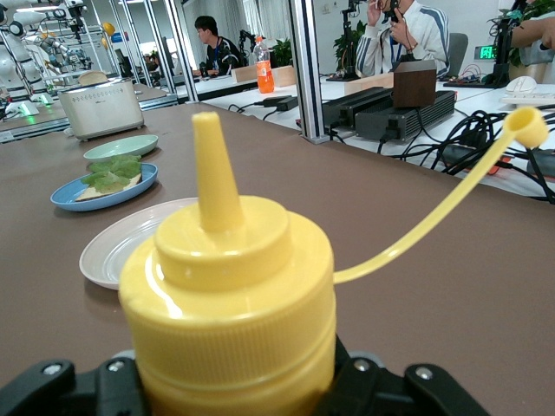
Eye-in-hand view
proximity winner the surface at column 230, row 341 vs the surface at column 460, row 247 = the surface at column 230, row 341
sensor-to-surface at column 110, row 276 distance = 38.1 cm
the surface at column 224, row 173 distance to camera = 8.3 cm
the surface at column 148, row 338 z-depth = 7.9 cm
the surface at column 494, row 246 depth value = 33.6 cm
